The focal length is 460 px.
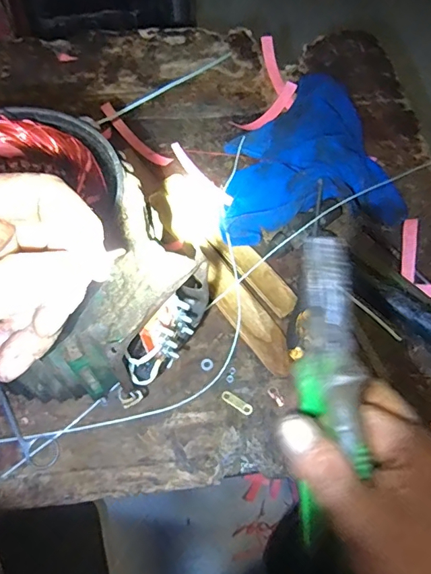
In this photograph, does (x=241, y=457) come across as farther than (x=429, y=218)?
No

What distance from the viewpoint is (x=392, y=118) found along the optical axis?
68.8 centimetres

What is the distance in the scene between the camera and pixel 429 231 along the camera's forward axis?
0.59 metres

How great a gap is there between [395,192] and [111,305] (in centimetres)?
44.4

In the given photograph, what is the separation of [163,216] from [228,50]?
14.62 inches

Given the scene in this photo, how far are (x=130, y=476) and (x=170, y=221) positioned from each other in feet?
0.97

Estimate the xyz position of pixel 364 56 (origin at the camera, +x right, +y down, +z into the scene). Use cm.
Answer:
(24.8, -38.5, 75.8)

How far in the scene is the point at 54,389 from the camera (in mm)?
416

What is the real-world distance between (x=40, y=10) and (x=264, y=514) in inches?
50.77

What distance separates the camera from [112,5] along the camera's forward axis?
1.15 m

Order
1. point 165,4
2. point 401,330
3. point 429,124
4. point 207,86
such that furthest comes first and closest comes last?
point 429,124, point 165,4, point 207,86, point 401,330

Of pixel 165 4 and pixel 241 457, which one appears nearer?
pixel 241 457

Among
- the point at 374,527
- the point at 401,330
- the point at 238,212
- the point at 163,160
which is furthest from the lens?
the point at 163,160

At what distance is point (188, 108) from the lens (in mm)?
700

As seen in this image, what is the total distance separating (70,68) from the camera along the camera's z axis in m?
0.73

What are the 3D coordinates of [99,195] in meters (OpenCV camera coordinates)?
(-0.079, -0.062, 0.313)

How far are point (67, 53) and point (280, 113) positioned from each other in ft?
1.20

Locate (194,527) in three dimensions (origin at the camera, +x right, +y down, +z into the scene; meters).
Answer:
(-0.041, 0.484, 0.948)

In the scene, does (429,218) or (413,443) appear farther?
(429,218)

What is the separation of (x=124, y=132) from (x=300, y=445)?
1.784 feet

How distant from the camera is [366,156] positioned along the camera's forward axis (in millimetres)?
622

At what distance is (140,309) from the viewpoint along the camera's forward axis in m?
0.34

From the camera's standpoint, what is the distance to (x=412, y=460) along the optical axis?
235 mm
